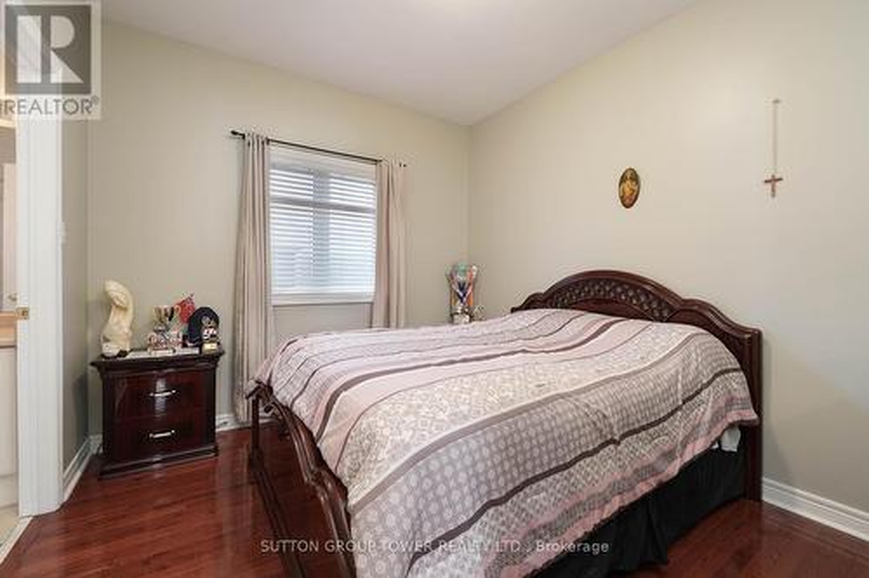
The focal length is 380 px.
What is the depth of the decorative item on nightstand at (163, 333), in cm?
252.0
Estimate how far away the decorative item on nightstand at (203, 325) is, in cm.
259.4
